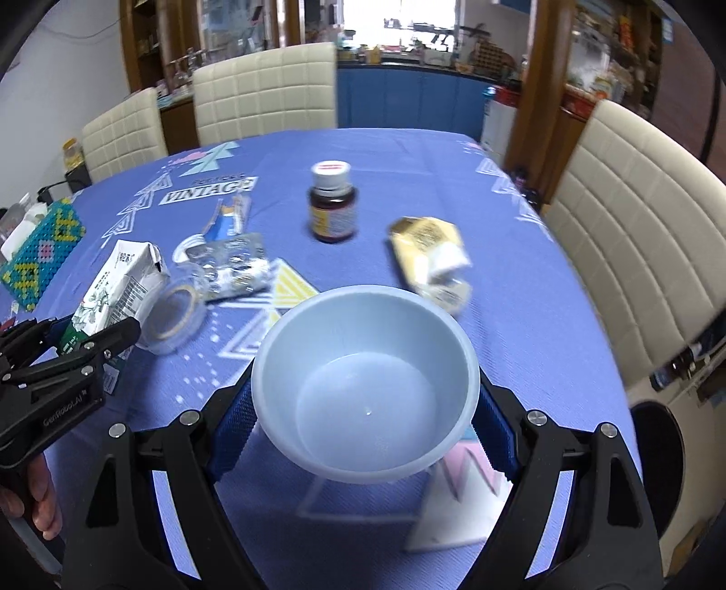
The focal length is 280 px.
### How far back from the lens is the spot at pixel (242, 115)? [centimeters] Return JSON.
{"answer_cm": 58}

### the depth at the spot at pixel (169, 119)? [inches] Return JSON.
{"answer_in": 42}

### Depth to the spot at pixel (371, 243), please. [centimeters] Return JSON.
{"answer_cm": 26}

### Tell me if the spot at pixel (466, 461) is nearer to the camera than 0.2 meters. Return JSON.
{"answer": true}

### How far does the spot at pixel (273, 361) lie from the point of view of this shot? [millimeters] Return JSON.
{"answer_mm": 104}

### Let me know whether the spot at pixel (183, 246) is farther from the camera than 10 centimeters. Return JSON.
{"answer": true}

